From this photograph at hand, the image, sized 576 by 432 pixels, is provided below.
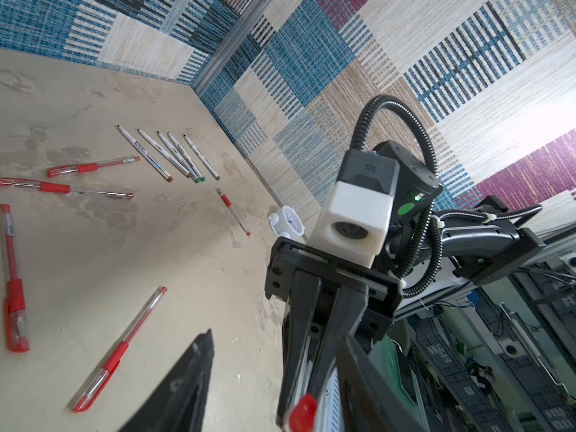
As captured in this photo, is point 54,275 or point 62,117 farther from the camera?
point 62,117

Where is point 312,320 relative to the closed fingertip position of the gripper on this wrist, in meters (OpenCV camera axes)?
(0.020, 0.017, 0.068)

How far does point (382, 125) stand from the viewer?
0.70 meters

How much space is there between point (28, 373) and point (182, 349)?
0.504 ft

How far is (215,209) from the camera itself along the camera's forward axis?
21.32 inches

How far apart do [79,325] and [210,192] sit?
34.9cm

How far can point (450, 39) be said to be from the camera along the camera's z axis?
59.0cm

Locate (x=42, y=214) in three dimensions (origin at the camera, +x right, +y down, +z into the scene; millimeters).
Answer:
(-300, -1, 279)

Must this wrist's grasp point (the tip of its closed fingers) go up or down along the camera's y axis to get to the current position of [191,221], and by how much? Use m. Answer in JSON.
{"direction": "up", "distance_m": 0.038}

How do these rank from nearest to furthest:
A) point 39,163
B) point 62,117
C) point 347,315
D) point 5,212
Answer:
1. point 347,315
2. point 5,212
3. point 39,163
4. point 62,117

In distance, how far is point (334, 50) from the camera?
672 mm

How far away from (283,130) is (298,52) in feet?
0.70

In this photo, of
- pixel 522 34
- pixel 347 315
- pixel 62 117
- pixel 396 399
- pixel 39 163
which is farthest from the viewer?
pixel 522 34

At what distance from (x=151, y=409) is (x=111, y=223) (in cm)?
36.0

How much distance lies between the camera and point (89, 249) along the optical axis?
30.1 cm

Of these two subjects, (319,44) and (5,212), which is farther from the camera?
(319,44)

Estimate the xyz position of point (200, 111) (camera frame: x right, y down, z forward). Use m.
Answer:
(-0.271, -0.302, 0.723)

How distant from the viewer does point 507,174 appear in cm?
64.5

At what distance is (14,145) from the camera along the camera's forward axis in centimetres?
29.2

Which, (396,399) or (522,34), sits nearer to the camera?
(396,399)

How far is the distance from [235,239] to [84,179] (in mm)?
290

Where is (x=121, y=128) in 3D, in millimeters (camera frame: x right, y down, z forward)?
(-320, -157, 443)

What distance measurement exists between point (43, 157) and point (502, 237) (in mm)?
685

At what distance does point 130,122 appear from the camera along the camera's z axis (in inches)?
18.73

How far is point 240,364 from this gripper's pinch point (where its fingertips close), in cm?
34.9

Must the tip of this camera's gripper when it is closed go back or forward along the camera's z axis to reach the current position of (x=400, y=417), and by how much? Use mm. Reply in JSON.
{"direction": "back", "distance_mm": 36}

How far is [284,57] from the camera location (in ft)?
2.34
